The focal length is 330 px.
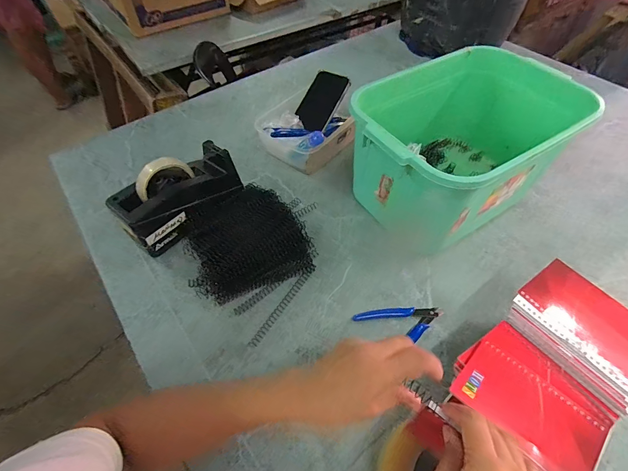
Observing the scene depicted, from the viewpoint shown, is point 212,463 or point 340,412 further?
point 212,463

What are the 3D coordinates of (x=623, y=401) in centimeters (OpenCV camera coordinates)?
(30.9, 16.6, 32.7)

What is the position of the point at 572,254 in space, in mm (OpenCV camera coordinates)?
(425, 31, 539)

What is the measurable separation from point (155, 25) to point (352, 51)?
100.8cm

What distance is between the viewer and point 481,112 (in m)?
0.65

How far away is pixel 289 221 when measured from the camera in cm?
55.8

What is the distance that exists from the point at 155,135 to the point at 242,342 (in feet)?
1.90

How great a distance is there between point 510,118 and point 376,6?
1.49 m

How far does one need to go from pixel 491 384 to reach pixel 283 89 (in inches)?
31.79

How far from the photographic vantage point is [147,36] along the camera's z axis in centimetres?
146.5

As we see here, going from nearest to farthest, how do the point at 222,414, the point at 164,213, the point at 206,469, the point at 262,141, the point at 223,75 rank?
the point at 222,414 → the point at 206,469 → the point at 164,213 → the point at 262,141 → the point at 223,75

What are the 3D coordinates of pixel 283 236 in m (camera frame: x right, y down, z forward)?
(-0.051, 0.002, 0.542)

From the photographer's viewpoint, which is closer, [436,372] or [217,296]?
[436,372]

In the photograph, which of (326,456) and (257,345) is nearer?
(326,456)

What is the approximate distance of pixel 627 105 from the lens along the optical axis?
809 millimetres

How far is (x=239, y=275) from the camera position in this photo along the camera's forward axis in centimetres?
51.1

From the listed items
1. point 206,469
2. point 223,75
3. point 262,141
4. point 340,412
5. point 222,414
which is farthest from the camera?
point 223,75

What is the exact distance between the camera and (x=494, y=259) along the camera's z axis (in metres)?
0.53

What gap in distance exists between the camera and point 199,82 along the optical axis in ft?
5.08

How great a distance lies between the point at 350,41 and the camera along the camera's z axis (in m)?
1.05

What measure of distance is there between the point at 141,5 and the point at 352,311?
64.51 inches

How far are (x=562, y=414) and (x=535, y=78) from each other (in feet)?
1.66

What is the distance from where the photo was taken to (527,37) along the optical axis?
7.271 feet
